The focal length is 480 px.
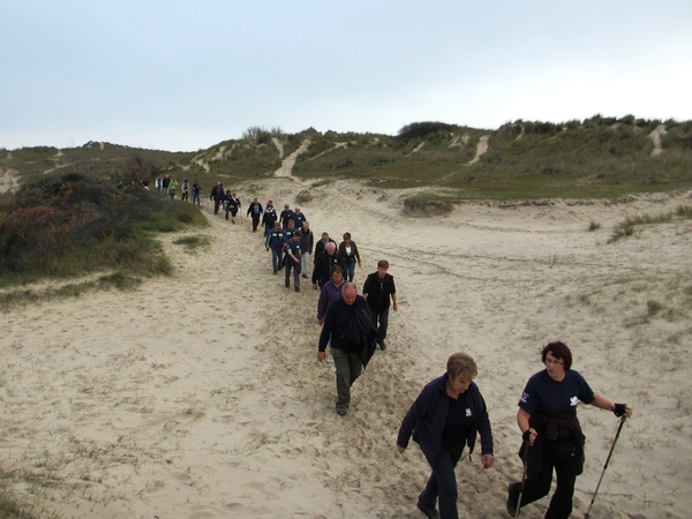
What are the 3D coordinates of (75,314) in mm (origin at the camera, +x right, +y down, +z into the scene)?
(-5678, 1150, 10008)

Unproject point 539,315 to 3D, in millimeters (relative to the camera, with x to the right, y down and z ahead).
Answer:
(4056, 1174, 10008)

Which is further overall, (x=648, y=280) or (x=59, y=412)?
(x=648, y=280)

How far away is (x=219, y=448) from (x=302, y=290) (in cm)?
765

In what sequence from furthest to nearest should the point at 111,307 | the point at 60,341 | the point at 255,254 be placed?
the point at 255,254
the point at 111,307
the point at 60,341

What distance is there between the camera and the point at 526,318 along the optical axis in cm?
1001

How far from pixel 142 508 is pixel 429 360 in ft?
18.8

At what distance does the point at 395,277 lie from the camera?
575 inches

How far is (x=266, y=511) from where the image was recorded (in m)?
4.45

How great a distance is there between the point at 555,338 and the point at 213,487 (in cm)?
660

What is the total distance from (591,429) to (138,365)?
271 inches

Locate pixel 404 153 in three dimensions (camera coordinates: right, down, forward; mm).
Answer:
(5777, -10467, 47281)

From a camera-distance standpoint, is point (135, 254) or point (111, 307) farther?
point (135, 254)

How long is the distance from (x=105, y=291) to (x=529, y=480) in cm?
1037

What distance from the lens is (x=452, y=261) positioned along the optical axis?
52.5 ft

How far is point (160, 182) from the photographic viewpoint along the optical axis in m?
28.9

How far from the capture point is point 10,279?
37.0ft

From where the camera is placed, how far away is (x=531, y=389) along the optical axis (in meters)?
3.93

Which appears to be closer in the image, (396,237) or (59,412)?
(59,412)

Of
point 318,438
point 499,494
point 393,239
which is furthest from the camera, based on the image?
point 393,239

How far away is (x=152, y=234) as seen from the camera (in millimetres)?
16984

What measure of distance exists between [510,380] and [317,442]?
3.56 metres

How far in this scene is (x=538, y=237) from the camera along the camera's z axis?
1777 cm
